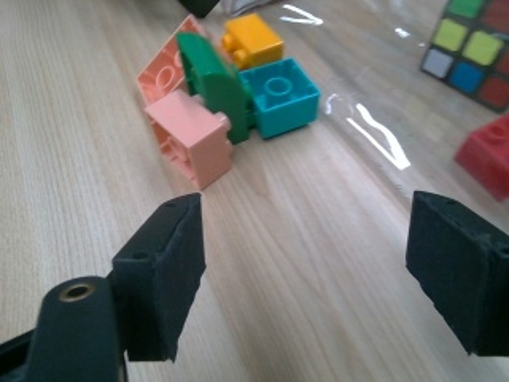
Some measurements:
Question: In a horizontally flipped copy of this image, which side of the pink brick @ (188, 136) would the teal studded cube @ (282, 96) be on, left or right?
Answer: Left.

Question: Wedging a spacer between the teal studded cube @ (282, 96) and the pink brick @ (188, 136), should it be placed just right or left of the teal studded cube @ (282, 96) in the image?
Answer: Left.

